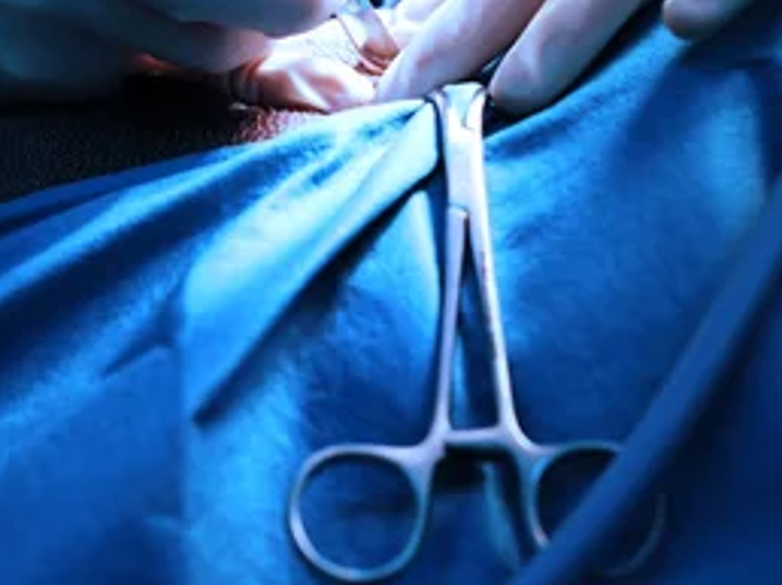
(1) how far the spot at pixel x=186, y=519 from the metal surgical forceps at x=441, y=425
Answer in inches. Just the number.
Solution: 2.2
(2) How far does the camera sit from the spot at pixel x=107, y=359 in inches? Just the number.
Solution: 22.3
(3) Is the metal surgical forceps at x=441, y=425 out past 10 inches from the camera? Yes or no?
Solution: Yes.
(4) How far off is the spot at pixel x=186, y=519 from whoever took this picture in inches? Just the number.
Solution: 21.0
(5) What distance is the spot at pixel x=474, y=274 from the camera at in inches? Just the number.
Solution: 22.2
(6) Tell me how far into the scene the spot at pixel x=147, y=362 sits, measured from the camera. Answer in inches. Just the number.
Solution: 22.0
